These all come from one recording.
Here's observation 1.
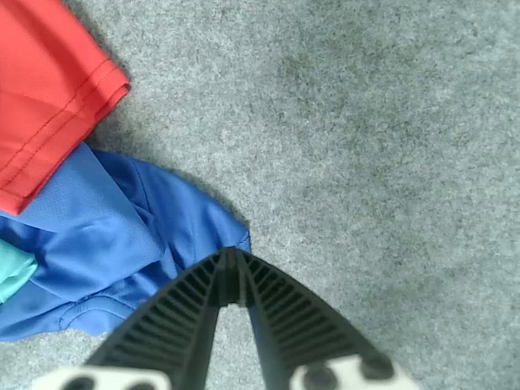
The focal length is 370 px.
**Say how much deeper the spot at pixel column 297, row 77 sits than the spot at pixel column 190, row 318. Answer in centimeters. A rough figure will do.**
approximately 14 centimetres

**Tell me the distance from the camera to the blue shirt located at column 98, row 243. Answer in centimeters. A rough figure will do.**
approximately 22 centimetres

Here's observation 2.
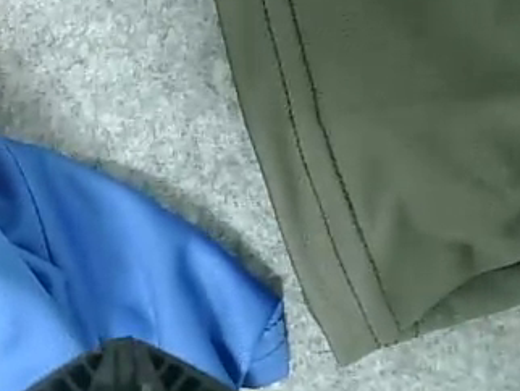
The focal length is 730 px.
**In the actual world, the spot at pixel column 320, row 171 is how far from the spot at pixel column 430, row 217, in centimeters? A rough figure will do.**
approximately 3 centimetres

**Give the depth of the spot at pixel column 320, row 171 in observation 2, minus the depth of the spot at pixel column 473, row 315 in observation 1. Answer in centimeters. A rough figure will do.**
-6 centimetres

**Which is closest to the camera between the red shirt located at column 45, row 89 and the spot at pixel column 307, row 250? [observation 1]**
the red shirt located at column 45, row 89

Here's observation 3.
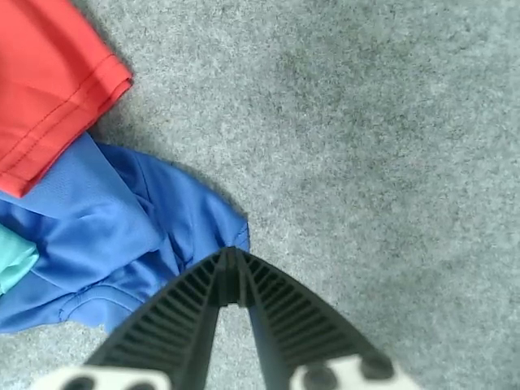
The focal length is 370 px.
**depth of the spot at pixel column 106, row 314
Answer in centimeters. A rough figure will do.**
approximately 22 centimetres

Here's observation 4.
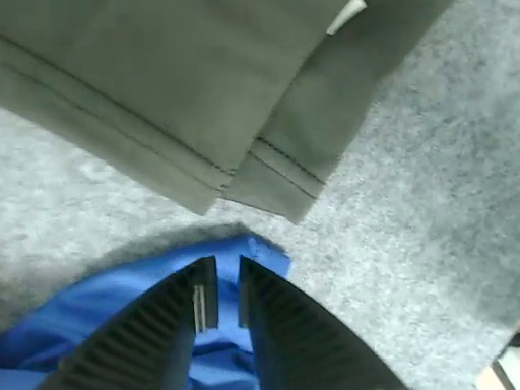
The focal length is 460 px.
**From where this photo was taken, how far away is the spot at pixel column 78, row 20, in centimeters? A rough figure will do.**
approximately 14 centimetres

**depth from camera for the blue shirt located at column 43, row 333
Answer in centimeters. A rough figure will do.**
approximately 17 centimetres

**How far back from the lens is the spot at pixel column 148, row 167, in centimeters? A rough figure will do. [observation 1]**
approximately 24 centimetres

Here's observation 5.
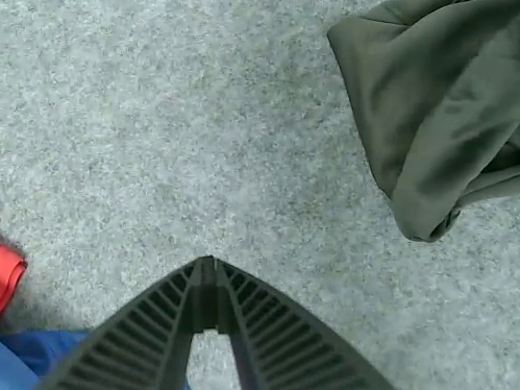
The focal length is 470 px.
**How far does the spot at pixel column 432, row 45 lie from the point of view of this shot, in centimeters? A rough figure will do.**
approximately 27 centimetres

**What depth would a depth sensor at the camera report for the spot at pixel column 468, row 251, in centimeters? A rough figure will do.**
approximately 28 centimetres

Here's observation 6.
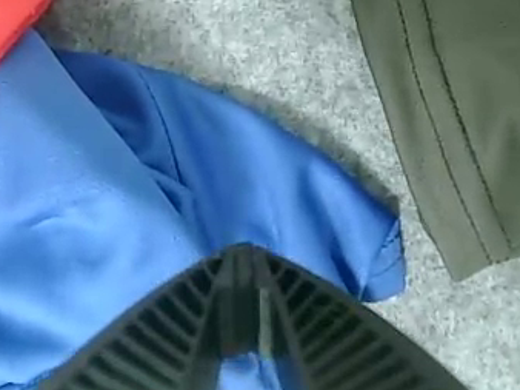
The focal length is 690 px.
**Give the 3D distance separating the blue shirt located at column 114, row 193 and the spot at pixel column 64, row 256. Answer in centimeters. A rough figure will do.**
approximately 4 centimetres

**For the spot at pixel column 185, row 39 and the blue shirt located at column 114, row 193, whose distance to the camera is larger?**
the spot at pixel column 185, row 39

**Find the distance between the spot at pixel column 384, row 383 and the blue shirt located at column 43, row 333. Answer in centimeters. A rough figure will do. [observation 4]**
approximately 14 centimetres

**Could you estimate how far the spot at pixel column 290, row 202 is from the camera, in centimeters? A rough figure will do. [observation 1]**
approximately 25 centimetres

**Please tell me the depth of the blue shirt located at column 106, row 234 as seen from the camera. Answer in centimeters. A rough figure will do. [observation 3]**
approximately 22 centimetres

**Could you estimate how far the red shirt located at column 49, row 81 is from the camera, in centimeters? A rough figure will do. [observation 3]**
approximately 21 centimetres

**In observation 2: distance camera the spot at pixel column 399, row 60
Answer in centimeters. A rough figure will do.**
approximately 20 centimetres

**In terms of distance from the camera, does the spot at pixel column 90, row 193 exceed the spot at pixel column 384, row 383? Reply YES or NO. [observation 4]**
YES

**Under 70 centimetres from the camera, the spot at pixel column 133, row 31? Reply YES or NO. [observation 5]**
YES

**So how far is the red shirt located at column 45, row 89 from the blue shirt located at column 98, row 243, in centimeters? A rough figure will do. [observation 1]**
approximately 9 centimetres

